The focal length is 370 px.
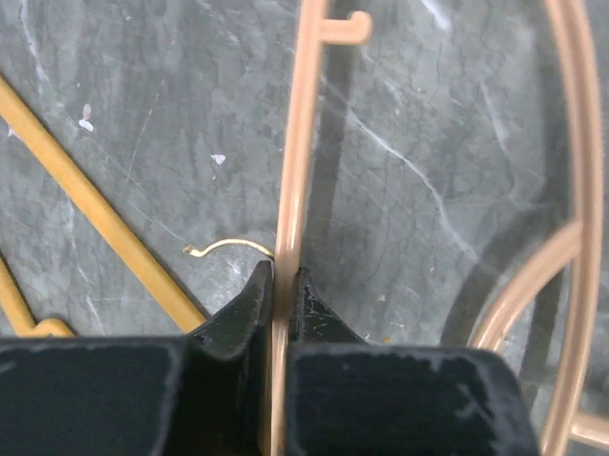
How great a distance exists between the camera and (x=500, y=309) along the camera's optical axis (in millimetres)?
134

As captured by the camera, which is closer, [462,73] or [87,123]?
[462,73]

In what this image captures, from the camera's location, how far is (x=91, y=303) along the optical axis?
0.184 meters

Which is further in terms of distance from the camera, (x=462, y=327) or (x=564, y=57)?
(x=462, y=327)

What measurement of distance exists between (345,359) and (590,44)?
13.7 centimetres

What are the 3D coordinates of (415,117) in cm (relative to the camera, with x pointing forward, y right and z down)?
(13.6, 4.1, -4.1)

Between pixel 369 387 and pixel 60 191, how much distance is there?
0.622 ft

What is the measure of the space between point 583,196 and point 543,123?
0.028 m

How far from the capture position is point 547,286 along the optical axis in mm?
135

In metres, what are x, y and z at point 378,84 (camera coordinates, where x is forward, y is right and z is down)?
(0.137, 0.028, -0.054)

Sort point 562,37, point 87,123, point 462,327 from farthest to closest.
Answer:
point 87,123, point 462,327, point 562,37

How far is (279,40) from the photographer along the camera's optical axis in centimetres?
14.3

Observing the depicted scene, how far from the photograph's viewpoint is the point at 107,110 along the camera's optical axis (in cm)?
16.5

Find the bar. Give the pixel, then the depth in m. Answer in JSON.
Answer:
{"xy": [297, 142], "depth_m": 0.140}

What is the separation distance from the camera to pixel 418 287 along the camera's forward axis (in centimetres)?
14.6

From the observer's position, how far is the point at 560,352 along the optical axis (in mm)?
134

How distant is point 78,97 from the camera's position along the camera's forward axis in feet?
0.548

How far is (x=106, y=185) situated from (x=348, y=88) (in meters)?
0.117
